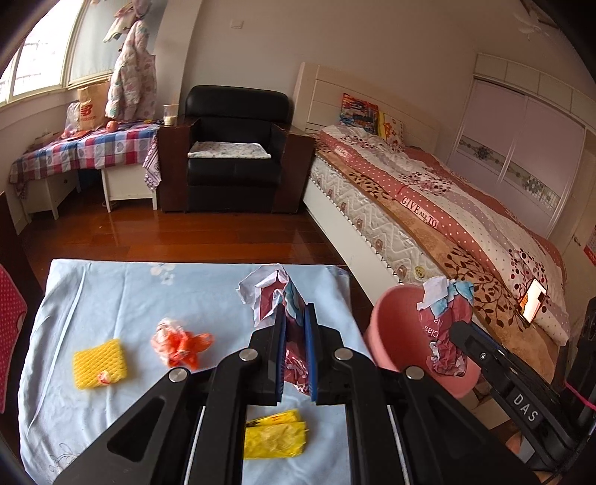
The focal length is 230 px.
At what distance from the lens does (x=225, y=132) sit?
56.21 inches

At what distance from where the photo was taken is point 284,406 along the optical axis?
0.715 feet

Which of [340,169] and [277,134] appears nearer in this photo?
[340,169]

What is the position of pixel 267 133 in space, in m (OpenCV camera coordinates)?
(-0.218, -0.900, 1.545)

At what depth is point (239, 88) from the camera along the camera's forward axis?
4.564 ft

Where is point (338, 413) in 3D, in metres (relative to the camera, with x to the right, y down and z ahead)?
(0.049, 0.187, 0.220)

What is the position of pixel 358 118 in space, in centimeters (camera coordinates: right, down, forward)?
(52.4, -114.3, 165.8)

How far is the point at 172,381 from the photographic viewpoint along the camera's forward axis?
5.8 cm

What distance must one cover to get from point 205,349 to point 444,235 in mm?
747

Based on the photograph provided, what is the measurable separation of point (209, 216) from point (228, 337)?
1202 mm

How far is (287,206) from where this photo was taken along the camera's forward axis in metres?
1.500

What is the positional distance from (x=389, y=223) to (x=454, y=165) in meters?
2.714

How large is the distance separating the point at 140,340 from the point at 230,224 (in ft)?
3.760

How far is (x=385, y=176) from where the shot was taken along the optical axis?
90.5 centimetres

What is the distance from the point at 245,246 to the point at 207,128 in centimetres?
93.7

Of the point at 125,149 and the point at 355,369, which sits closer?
the point at 355,369

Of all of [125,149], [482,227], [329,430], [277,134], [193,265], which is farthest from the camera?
[277,134]

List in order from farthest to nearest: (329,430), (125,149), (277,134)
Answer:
(277,134), (125,149), (329,430)

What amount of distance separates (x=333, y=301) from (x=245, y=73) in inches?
74.77

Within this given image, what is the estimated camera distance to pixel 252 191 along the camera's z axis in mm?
1338

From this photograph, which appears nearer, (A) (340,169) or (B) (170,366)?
(B) (170,366)

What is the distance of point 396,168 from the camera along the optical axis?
3.374ft

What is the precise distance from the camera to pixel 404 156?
1.578 metres
